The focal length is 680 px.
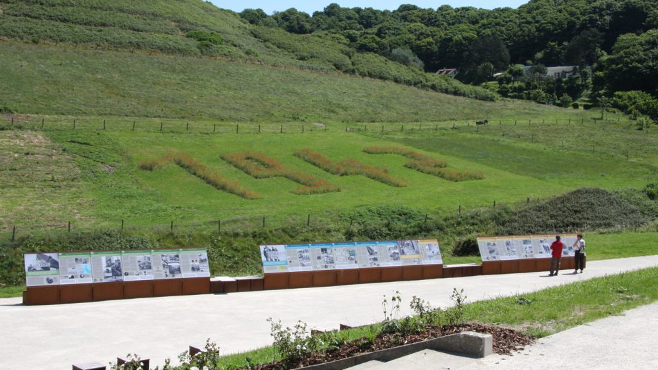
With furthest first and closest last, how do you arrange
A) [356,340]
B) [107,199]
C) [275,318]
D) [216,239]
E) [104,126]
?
[104,126], [107,199], [216,239], [275,318], [356,340]

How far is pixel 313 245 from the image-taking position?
80.1 ft

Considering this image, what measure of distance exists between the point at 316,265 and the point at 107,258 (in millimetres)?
7268

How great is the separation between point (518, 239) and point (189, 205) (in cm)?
1832

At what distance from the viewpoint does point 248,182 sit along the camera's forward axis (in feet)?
150

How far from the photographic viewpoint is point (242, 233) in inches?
1227

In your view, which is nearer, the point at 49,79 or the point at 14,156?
the point at 14,156

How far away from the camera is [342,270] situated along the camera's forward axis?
2461 cm

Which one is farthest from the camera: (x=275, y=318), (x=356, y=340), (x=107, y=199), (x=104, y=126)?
(x=104, y=126)

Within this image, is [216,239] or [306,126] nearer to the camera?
[216,239]

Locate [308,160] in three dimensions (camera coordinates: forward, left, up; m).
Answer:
(53.65, 1.64, 1.93)

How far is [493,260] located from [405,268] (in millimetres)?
4377

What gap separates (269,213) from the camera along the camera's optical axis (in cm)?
3740

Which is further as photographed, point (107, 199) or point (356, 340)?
point (107, 199)

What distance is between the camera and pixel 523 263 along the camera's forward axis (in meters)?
28.7

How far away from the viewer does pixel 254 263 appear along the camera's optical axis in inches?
1156

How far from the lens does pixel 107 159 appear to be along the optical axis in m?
46.3

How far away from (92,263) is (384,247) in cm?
1089

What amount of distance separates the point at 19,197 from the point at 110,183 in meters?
6.80

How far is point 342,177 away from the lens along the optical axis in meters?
49.6

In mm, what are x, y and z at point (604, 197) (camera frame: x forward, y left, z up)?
(45247, -18364, -856)

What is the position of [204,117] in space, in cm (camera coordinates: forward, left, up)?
(6864, 1269, 688)

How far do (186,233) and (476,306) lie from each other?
1767 cm
